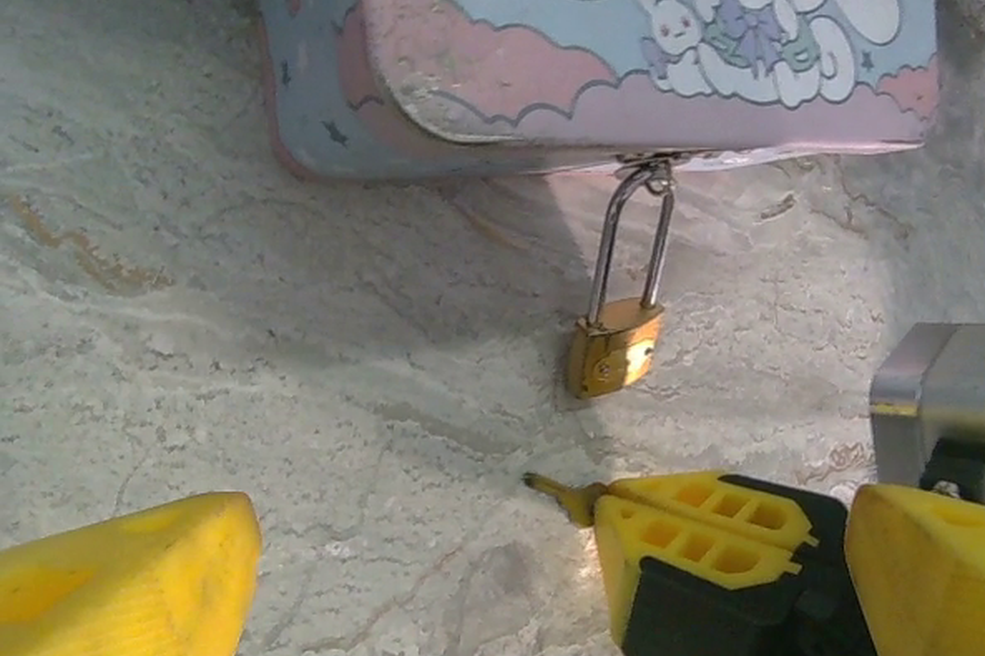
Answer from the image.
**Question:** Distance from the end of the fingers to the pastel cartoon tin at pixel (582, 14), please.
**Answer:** 85 mm away.

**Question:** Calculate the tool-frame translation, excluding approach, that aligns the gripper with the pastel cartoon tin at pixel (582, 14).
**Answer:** Go 6 mm to the right and 65 mm up.

